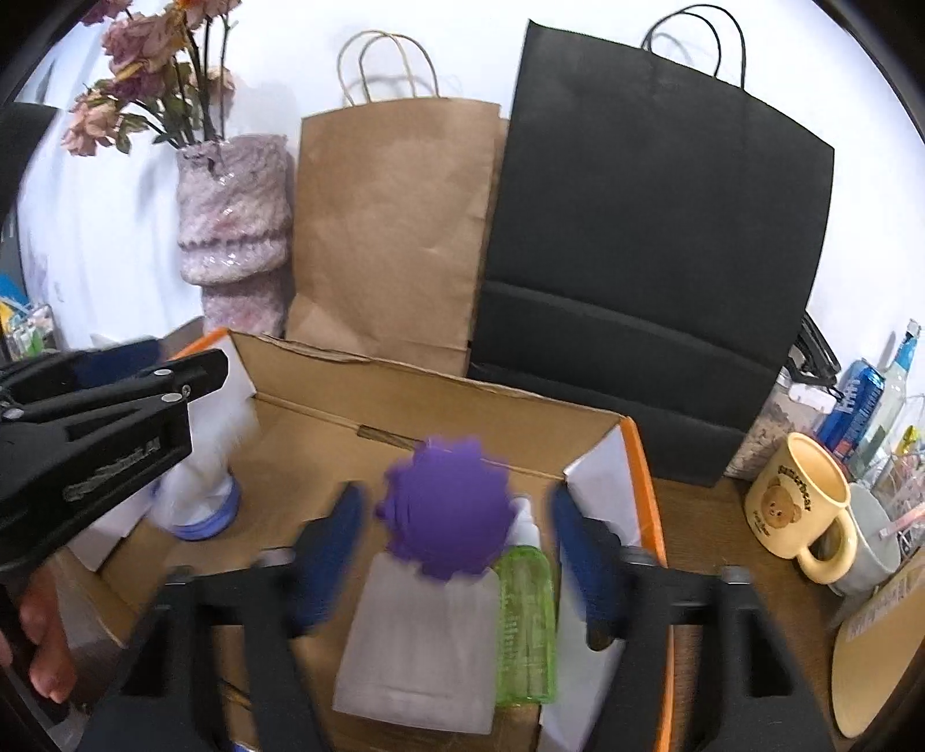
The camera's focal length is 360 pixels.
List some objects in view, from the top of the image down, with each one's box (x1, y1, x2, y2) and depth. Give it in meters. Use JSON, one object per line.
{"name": "black paper bag", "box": [469, 22, 834, 485], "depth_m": 0.191}
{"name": "brown paper bag", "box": [287, 32, 500, 375], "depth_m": 0.254}
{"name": "pink textured vase", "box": [177, 135, 291, 336], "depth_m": 0.246}
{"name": "cardboard box", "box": [58, 334, 665, 752], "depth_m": 0.276}
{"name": "white translucent pouch", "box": [333, 553, 500, 734], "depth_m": 0.114}

